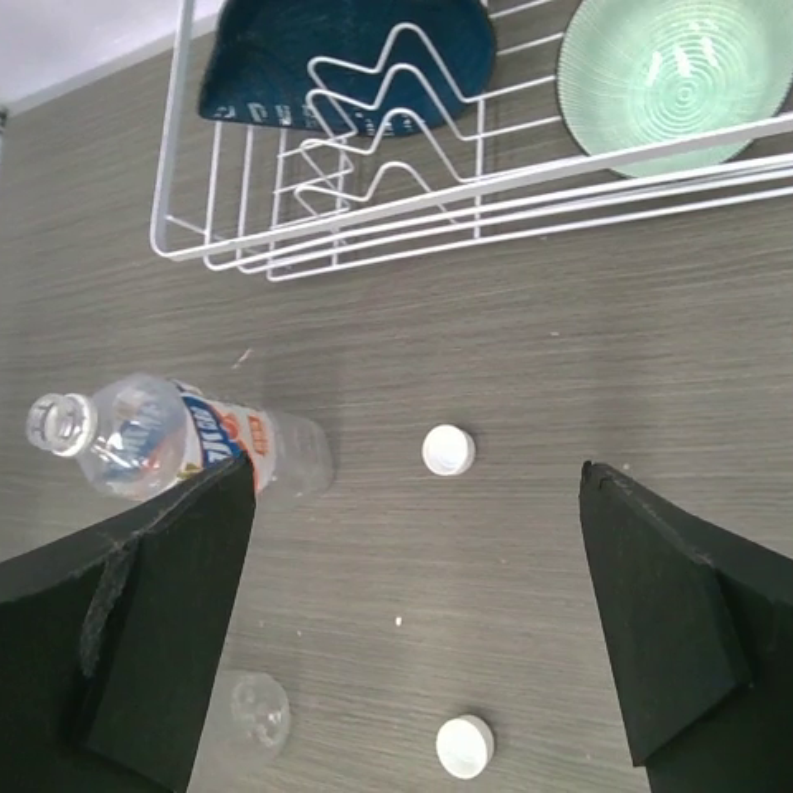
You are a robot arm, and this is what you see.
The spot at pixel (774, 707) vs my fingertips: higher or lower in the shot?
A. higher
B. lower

B

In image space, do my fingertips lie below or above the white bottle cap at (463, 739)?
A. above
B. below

A

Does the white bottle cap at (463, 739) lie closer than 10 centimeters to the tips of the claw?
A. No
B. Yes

A

